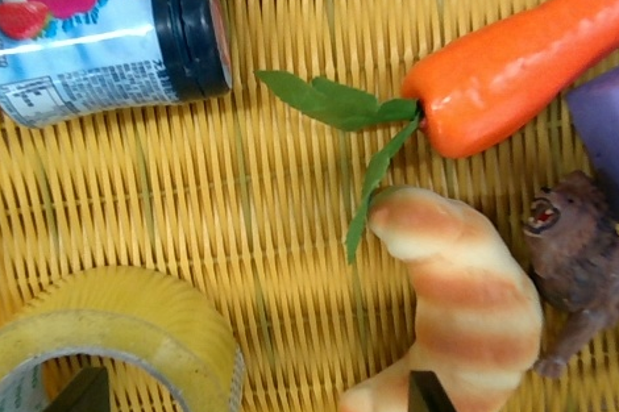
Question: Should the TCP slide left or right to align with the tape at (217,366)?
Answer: left

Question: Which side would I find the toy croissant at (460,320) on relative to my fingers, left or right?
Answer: right

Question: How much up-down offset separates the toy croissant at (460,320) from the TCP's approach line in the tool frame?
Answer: 0.4 inches up

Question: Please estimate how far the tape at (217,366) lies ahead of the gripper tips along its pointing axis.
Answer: 1.3 inches

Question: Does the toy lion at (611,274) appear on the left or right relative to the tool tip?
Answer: right

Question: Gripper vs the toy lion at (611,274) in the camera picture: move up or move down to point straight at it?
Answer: up

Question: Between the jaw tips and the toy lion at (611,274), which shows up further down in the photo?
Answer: the jaw tips

